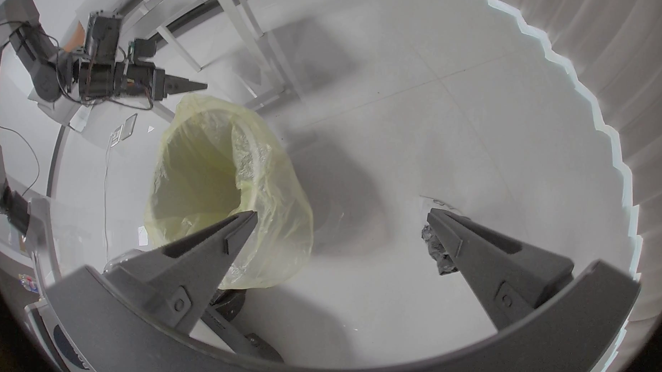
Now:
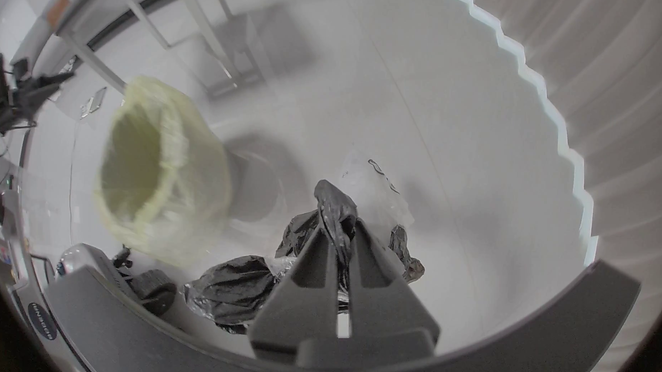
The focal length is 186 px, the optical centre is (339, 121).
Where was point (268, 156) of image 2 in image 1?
[327, 165]
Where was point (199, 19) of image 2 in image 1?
[243, 33]
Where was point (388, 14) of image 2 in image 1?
[415, 15]
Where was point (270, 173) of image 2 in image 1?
[332, 183]
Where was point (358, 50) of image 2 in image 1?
[396, 53]
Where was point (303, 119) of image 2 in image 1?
[357, 125]
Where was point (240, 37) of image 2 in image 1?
[275, 52]
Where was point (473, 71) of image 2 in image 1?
[506, 61]
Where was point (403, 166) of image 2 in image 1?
[461, 160]
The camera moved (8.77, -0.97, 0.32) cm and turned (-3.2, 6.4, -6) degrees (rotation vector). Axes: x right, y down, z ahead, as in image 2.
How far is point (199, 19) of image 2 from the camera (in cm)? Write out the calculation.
Same point in image 1: (243, 33)
Lens distortion: too large to triangulate
Depth ≈ 33.2 cm
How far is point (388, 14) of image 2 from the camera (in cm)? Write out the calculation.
Same point in image 1: (415, 15)
Lens distortion: too large to triangulate
Depth ≈ 68.7 cm
